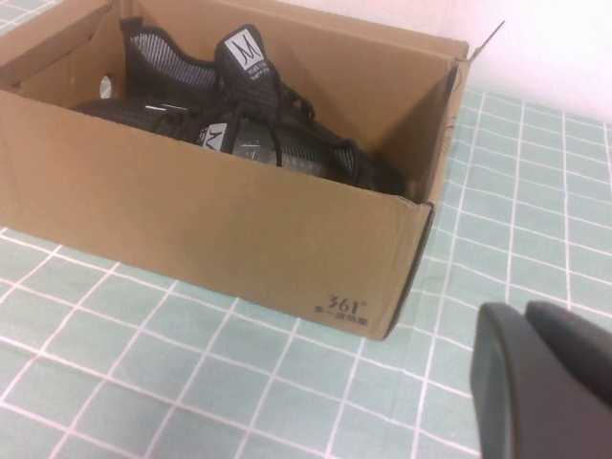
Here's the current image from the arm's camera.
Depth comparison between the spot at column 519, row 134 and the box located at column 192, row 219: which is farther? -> The farther one is the spot at column 519, row 134.
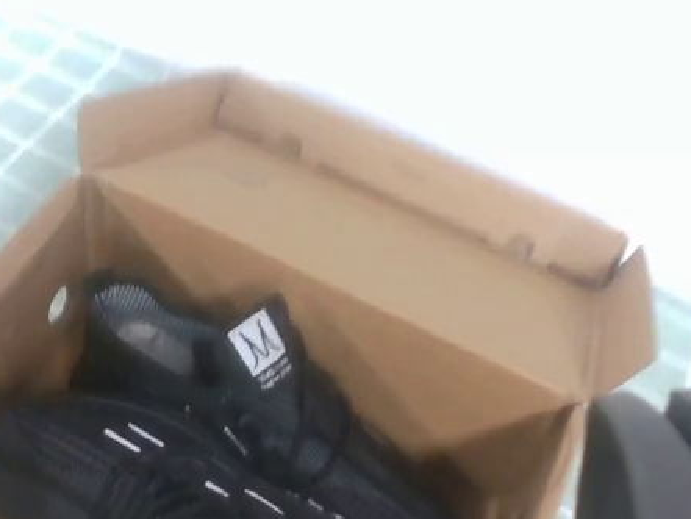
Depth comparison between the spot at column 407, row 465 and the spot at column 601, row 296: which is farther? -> The farther one is the spot at column 601, row 296.
